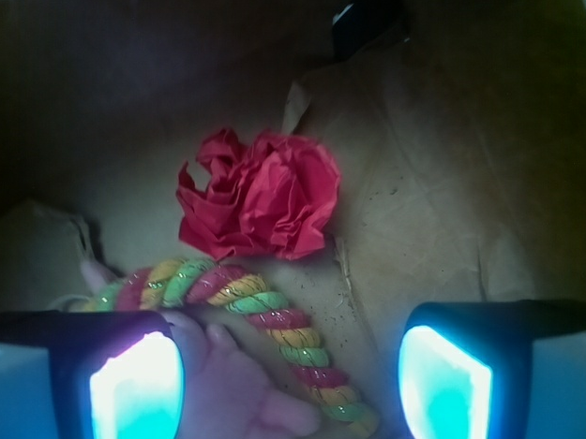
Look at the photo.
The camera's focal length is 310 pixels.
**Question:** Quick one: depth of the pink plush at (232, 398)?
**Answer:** approx. 10.5 centimeters

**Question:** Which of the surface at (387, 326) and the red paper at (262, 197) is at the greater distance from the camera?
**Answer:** the surface at (387, 326)

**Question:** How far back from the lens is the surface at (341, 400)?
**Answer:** approx. 12.5 centimeters

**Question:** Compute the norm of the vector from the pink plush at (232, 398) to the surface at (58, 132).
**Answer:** approx. 13.0 centimeters

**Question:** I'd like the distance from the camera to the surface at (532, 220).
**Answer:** approx. 12.0 centimeters

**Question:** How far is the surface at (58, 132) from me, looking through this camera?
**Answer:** approx. 12.4 centimeters

